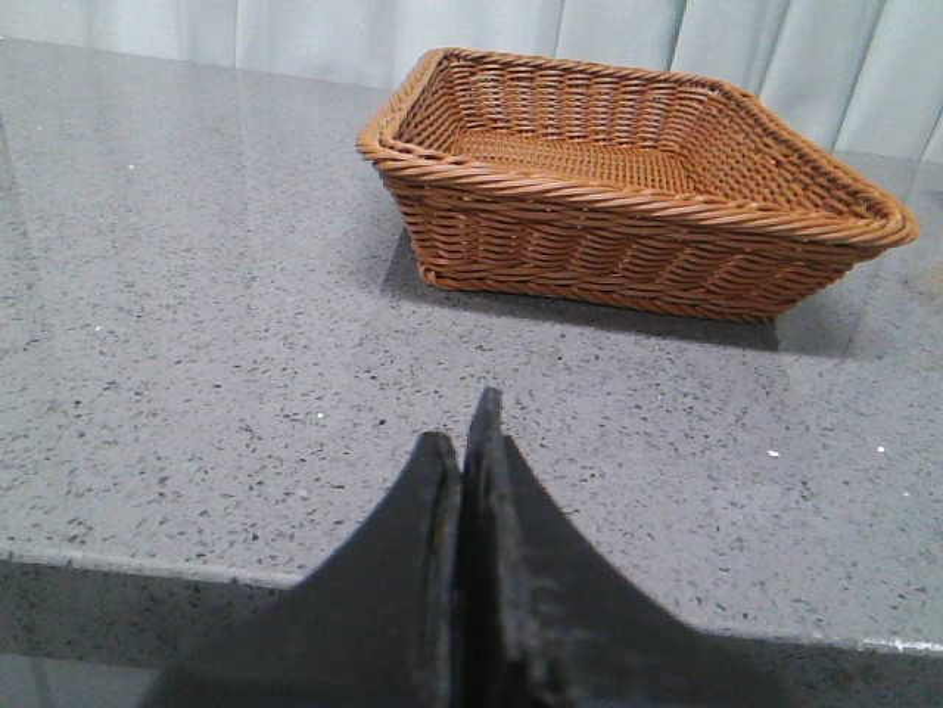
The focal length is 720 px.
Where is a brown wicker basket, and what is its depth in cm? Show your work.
Pixel: (600, 185)
Edges: (369, 158), (914, 220)
Apparent size = √((914 - 369)² + (220 - 158)²) = 549 px
Actual size ≈ 22.5 cm
Distance = focal length · actual size / apparent size = 720 · 22.5 / 549 = 29.5 cm
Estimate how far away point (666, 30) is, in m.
0.705
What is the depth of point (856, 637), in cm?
18.8
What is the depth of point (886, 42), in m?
0.705
